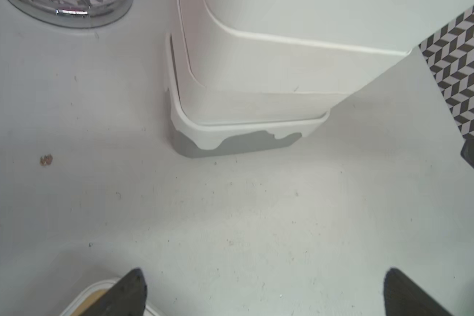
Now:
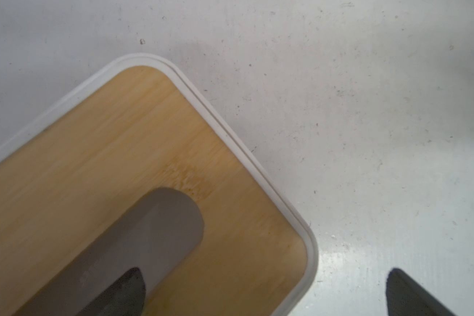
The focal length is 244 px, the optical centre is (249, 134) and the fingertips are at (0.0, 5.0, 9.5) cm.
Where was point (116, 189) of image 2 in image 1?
out of view
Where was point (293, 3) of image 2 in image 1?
[195, 192]
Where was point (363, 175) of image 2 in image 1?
[253, 296]
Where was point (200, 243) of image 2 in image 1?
out of view
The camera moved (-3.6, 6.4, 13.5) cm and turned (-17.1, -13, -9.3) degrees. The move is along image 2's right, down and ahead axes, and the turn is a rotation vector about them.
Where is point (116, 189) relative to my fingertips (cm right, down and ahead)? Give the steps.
In image 1: out of view, so can't triangulate
Depth ≈ 11.7 cm
Right of the camera ≈ -6.5 cm
Down from the camera ≈ 2.5 cm
From the fingertips = (right, down, depth) - fingertips = (-6.5, 2.5, 11.7) - (0.0, 5.0, 9.5) = (-6.5, -2.5, 2.2) cm
Would closing now pinch that exact spot? no
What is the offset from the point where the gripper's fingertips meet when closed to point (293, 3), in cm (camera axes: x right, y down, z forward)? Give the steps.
In image 1: (195, 192)
Lens distortion: small, but non-square pixels can throw off triangulation
Depth ≈ 19.6 cm
Right of the camera ≈ 3.6 cm
Down from the camera ≈ -9.9 cm
From the fingertips = (right, down, depth) - fingertips = (3.6, -9.9, 19.6) - (0.0, 5.0, 9.5) = (3.6, -14.9, 10.1) cm
Would closing now pinch that exact spot? no
